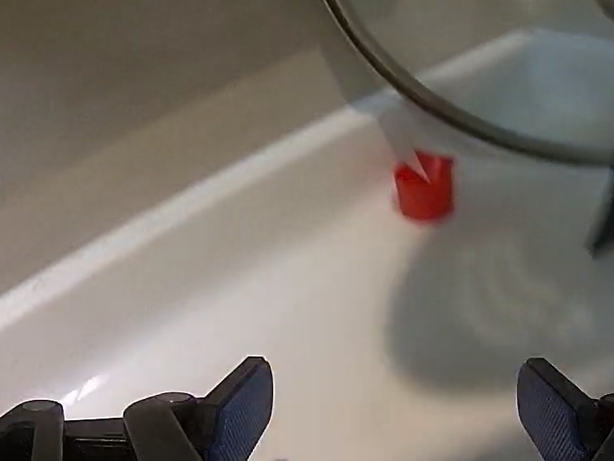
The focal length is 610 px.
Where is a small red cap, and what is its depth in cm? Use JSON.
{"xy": [426, 194], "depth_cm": 35.7}
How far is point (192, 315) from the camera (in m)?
0.313
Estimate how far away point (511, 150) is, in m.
0.392
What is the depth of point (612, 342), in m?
0.263
